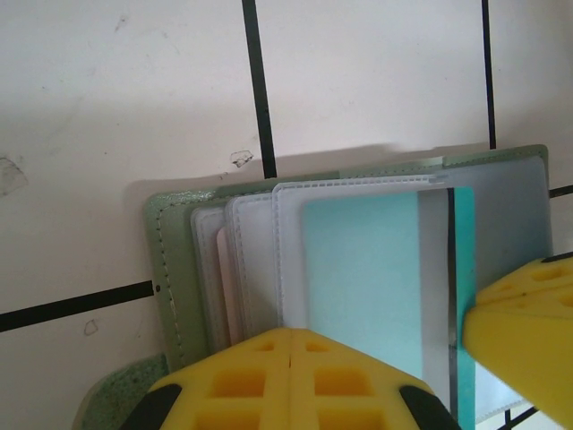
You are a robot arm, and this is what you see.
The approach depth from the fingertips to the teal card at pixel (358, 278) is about 0.012 metres.
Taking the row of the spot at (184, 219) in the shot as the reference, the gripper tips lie below it.
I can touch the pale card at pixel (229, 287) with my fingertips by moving 0.016 metres left, 0.016 metres up and 0.004 metres forward.
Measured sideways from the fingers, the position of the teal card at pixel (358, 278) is 0.019 metres right.
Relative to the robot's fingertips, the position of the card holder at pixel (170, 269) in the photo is higher.
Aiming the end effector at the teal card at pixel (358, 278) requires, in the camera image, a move up.
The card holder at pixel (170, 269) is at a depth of 0.088 metres.
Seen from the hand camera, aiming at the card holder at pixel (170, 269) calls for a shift up.
